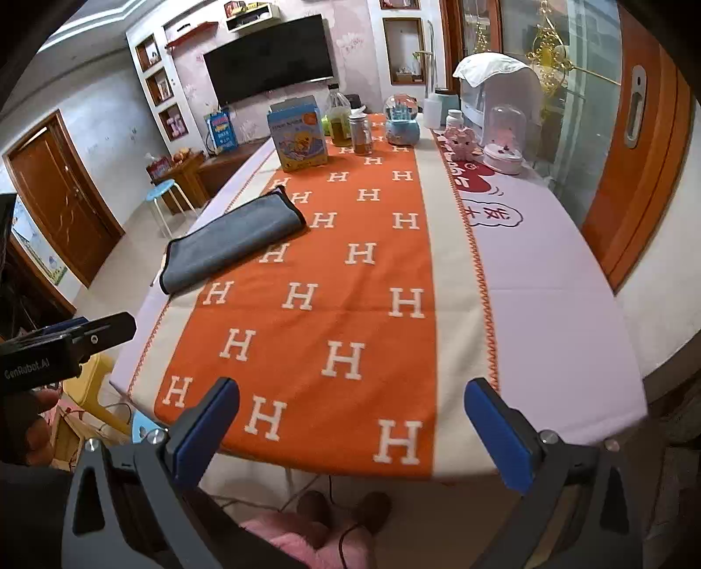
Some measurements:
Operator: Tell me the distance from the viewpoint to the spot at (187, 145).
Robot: About 205.9cm
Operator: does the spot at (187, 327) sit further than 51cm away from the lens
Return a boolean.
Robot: False
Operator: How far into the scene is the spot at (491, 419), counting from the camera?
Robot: About 8.6cm
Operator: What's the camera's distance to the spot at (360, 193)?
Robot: About 52.3cm
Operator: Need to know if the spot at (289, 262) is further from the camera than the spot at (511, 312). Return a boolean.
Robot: True
